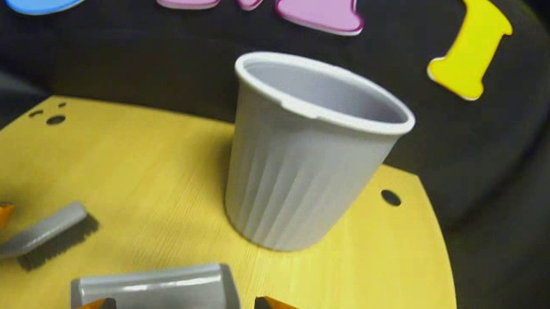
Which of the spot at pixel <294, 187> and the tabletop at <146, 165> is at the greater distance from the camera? the tabletop at <146, 165>
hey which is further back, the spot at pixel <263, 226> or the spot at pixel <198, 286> the spot at pixel <263, 226>
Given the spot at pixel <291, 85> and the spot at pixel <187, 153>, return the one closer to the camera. the spot at pixel <291, 85>
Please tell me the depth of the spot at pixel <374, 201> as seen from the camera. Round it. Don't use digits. fifty-four centimetres
